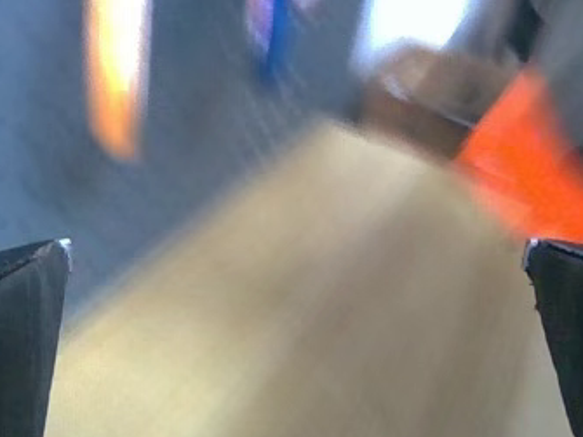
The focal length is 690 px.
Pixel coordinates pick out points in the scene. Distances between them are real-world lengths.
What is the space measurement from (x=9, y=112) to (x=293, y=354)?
24.1 centimetres

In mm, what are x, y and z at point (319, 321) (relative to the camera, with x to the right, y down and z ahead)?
(19, 73, 493)

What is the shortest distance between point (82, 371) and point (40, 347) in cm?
35.6

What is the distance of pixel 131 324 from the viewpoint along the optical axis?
0.462m

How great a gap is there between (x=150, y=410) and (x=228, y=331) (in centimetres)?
8.3

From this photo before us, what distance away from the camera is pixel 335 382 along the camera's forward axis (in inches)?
17.91

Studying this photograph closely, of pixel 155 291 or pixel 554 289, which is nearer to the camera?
pixel 554 289

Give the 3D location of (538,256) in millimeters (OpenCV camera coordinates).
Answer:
(38, 6, 108)

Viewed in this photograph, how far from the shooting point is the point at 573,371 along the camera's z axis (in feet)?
0.312

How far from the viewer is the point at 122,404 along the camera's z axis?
0.411 meters

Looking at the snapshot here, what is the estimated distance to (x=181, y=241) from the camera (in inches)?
21.22

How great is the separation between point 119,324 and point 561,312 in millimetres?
395

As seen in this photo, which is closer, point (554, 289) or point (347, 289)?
point (554, 289)

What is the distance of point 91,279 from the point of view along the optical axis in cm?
48.4

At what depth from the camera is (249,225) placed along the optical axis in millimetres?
567

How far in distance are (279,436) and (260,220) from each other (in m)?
0.205

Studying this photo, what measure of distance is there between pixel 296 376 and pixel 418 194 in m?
0.248

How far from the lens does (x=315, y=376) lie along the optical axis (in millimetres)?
456

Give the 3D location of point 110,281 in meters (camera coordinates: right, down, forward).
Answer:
(-0.130, 0.045, 0.487)

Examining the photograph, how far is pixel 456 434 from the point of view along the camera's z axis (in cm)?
43.8

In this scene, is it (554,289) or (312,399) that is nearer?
(554,289)
